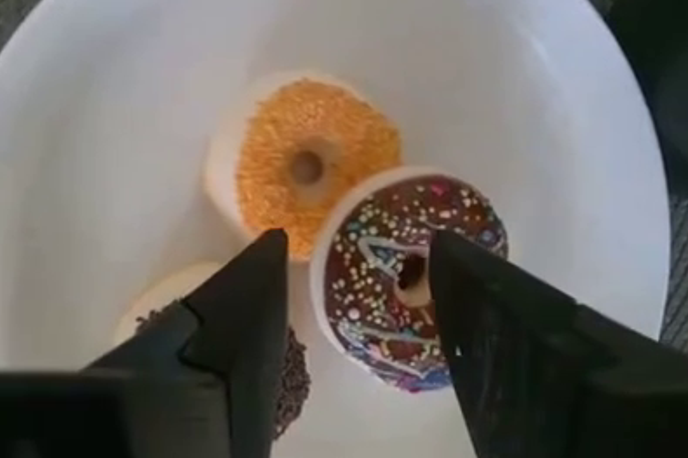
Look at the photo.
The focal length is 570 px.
<question>Is it true that the sprinkled donut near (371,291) is within 0.026 m of the gripper's pointing axis? Reply YES or NO.</question>
<answer>YES</answer>
<question>Does the gripper undershoot the sprinkled donut with its fingertips when it advances 0.02 m in its pointing direction? Reply YES or NO.</question>
<answer>NO</answer>
